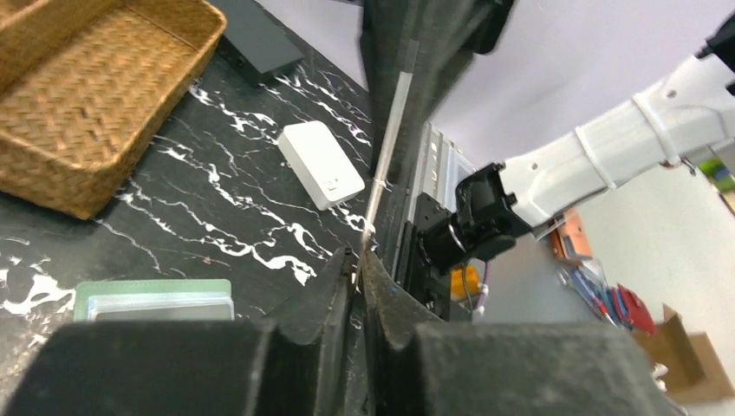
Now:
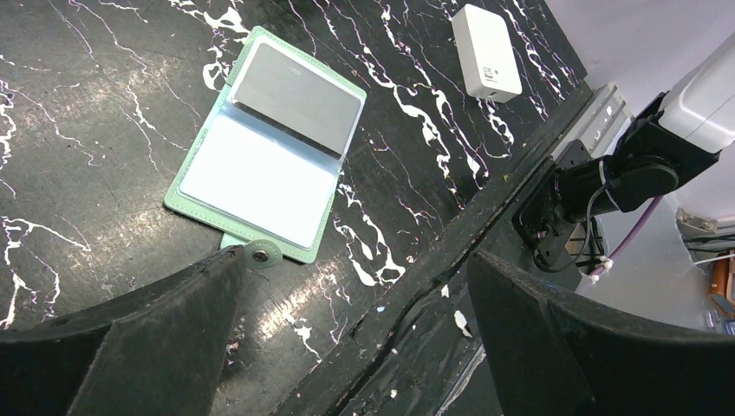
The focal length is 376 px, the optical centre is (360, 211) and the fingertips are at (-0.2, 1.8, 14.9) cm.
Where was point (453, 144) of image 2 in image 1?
[327, 268]
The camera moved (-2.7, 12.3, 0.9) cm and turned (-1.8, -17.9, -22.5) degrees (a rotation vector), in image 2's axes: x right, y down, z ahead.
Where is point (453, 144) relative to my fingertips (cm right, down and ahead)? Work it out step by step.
Match in image 1: (327, 268)
Lens distortion: small
With the camera's turn undone = (327, 268) rotated by (1.8, 17.9, 22.5) degrees = (425, 263)
Disparity in y = 263 - 144 = 119 px
Pixels from centre = 263 - 211 = 52 px
Depth = (focal length * move down - pixels from centre * move ahead) / disparity = (376 * 12.3 - 52 * 0.9) / 119 = (4624.8 - 46.8) / 119 = 4578 / 119 = 38.5 cm
Right of the camera = (x - centre x) * depth / focal length = (453 - 360) * 38.5 / 376 = 9.5 cm
Down from the camera = (y - centre y) * depth / focal length = (144 - 211) * 38.5 / 376 = -6.9 cm
From the fingertips = (right, down, depth) - fingertips = (9.5, -6.9, 38.5) - (-0.2, 1.8, 14.9) = (9.7, -8.7, 23.6) cm
Would closing now pinch that exact spot? no
